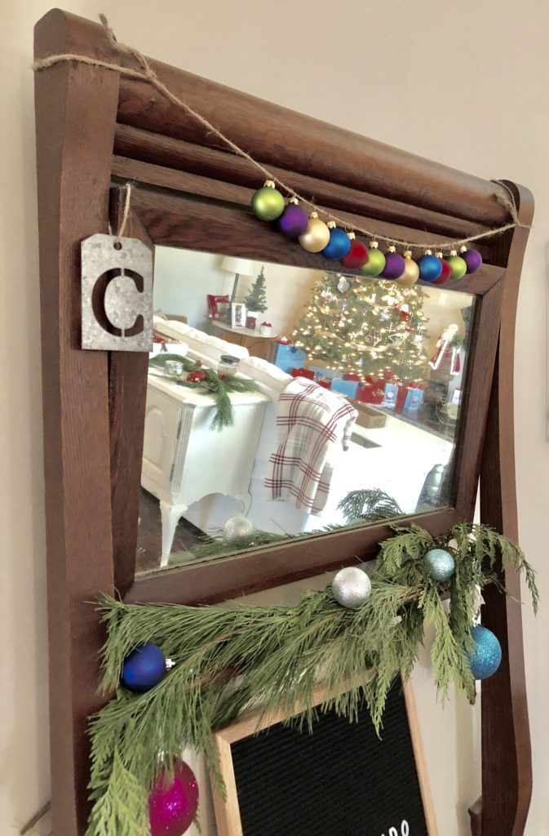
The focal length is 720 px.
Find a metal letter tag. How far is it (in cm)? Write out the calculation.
Position in the image: (116, 294)
Edges: (112, 235), (119, 350)
Size in the image = √((119 − 112)² + (350 − 235)²) = 115 px
Physical size ≈ 10.9 cm
Distance from the camera = focal length × physical size ÷ size in the image = 720 × 10.9 ÷ 115 = 68.2 cm
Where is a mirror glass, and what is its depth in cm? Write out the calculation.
Position in the image: (293, 403)
Edges: (144, 460), (468, 335)
Size in the image = √((468 − 144)² + (460 − 335)²) = 347 px
Physical size ≈ 41.9 cm
Distance from the camera = focal length × physical size ÷ size in the image = 720 × 41.9 ÷ 347 = 86.9 cm
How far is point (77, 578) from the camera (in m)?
0.713
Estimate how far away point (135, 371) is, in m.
0.722
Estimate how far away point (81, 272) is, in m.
0.663
